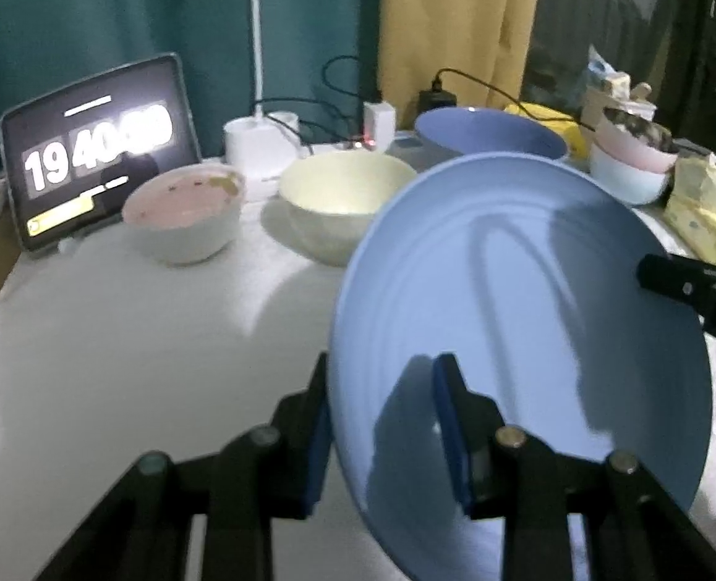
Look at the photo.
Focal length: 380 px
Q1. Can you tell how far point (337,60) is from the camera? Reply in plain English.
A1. Looking through the camera, point (337,60) is about 438 millimetres away.

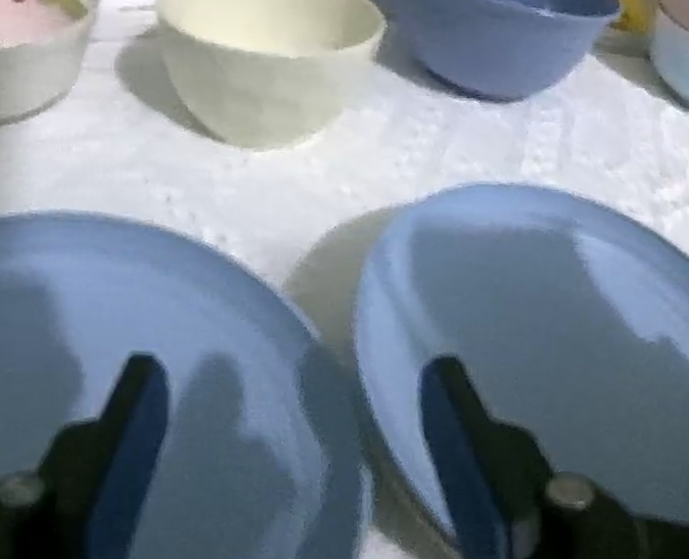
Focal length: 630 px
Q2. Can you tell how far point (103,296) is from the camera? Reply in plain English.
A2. Looking through the camera, point (103,296) is about 220 millimetres away.

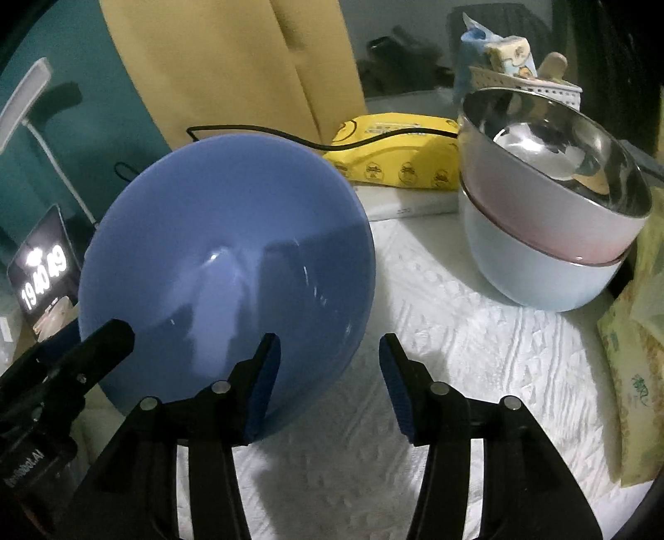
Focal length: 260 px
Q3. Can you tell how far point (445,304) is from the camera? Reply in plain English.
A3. Looking through the camera, point (445,304) is about 148 millimetres away.

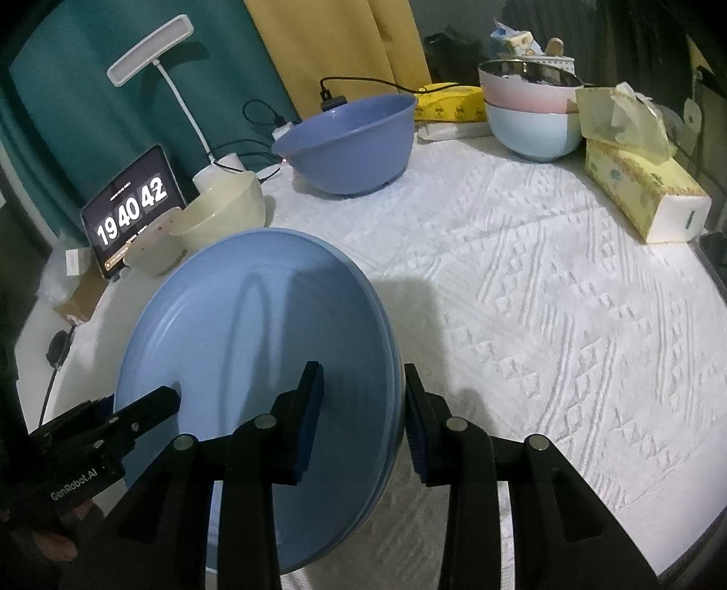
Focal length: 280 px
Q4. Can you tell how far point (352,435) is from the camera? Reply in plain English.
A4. Looking through the camera, point (352,435) is about 105 millimetres away.

